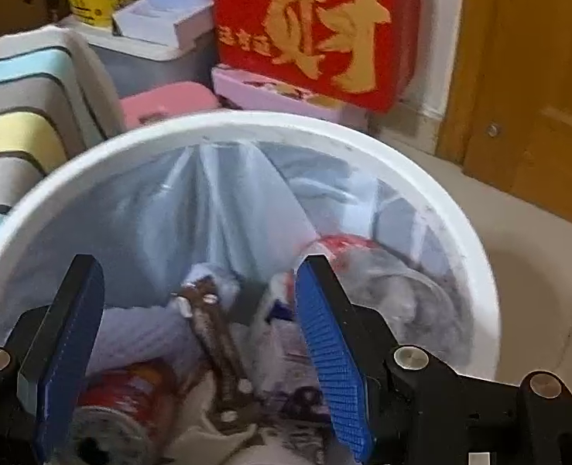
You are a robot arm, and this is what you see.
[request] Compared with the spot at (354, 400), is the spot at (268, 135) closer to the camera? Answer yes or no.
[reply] no
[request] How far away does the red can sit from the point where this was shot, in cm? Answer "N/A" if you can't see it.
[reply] 19.6
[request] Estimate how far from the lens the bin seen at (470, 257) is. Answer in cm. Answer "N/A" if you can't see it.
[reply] 20.2
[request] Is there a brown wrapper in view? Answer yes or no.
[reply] yes
